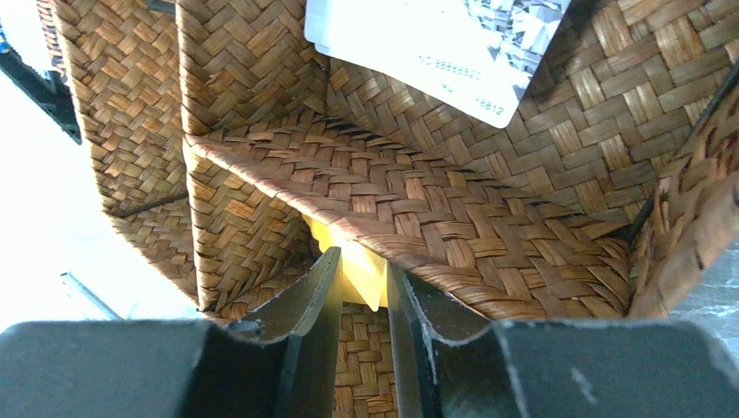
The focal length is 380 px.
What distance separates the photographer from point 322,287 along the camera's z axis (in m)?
0.099

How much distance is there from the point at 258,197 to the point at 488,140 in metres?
0.112

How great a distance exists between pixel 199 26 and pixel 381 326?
0.161 meters

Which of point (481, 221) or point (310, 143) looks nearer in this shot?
point (481, 221)

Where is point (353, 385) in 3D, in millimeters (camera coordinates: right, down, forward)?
(-7, 80, 171)

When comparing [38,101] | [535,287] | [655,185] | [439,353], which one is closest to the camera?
[439,353]

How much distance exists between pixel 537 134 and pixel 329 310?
3.94 inches

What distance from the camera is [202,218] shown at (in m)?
0.163

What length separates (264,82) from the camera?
162 mm

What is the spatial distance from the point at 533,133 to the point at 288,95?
109 millimetres

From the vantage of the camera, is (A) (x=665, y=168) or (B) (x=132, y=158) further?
(B) (x=132, y=158)

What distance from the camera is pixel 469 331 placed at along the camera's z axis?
0.070 m

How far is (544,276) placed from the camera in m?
0.101

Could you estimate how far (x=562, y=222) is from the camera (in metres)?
0.133

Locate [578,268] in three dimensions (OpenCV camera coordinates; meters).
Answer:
(0.060, 0.017, 0.107)

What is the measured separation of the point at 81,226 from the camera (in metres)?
0.548

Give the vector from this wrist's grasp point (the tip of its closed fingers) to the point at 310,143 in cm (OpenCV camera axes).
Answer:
(-2.3, -4.6, 1.2)

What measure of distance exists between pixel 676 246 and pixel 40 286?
3.210 ft

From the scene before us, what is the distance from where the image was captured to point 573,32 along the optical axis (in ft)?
0.406

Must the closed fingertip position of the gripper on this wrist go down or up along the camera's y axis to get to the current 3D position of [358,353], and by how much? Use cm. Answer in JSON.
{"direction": "down", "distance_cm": 5.4}

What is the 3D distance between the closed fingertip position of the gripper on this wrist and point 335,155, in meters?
0.041

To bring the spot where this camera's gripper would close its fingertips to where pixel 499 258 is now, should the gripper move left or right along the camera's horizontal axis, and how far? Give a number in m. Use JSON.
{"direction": "right", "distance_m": 0.038}

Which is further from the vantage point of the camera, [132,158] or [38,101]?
[38,101]

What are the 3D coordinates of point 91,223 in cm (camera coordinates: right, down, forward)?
(-38.2, 1.8, 51.5)

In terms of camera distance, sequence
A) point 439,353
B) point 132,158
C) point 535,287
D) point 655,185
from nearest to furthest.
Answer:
point 439,353
point 535,287
point 655,185
point 132,158

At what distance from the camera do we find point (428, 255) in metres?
0.102

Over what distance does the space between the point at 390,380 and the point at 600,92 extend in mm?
146
